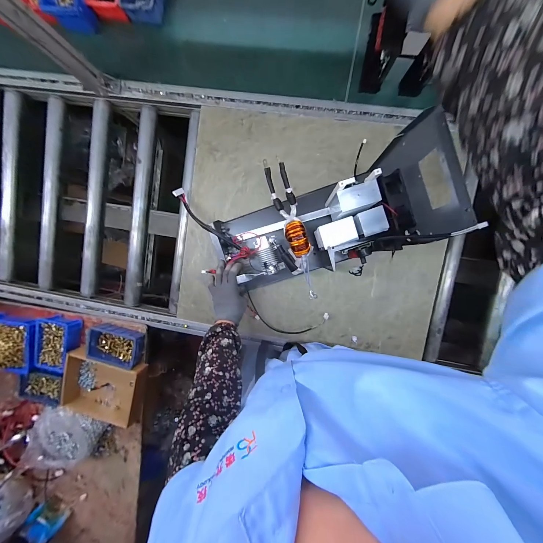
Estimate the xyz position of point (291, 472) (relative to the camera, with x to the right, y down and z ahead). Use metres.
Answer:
(0.015, 0.152, 0.176)

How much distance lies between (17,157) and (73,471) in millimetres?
1029

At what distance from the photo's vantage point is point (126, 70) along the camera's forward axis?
2.108 ft

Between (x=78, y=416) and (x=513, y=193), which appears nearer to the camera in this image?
(x=513, y=193)

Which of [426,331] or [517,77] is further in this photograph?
[426,331]

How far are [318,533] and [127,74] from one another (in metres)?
0.97

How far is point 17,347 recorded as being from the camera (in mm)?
661

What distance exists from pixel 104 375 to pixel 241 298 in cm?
51.9

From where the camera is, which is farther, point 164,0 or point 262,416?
point 164,0

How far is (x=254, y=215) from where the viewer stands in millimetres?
662

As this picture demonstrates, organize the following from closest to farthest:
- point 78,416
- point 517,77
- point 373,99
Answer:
point 517,77
point 373,99
point 78,416

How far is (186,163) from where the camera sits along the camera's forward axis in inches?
26.42

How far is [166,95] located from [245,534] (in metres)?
0.88

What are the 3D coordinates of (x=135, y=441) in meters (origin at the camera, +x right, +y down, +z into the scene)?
(-0.425, 0.532, 0.732)

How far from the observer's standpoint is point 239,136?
630mm

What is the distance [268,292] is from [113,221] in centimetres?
79.9

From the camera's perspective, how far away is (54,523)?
726 millimetres

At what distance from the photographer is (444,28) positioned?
0.20 metres

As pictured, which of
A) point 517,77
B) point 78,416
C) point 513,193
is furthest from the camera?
point 78,416

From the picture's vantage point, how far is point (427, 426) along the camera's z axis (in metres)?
0.18

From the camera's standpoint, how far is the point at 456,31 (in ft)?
0.65

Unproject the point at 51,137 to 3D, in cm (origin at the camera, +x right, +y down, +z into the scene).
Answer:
(-67.8, -41.2, 71.9)

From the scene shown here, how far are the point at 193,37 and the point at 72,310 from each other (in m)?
0.86
